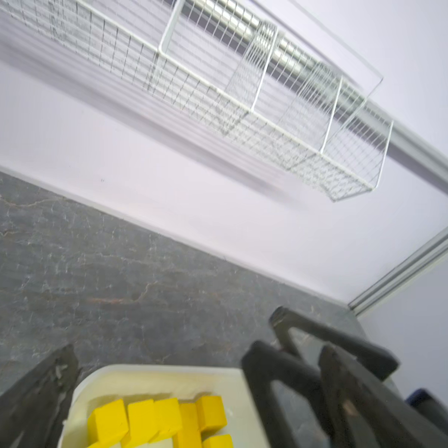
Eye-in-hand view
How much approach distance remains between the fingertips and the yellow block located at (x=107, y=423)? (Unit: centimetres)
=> It's 7.6 cm.
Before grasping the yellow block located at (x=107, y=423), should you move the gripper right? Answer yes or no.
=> no
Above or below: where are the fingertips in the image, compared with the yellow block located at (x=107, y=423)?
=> The fingertips appear above the yellow block located at (x=107, y=423) in the image.
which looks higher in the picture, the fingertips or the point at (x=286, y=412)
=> In the picture, the fingertips appear higher than the point at (x=286, y=412).
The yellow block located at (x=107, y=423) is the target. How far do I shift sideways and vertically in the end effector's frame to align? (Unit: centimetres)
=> It's 8.3 cm left and 19.4 cm down.
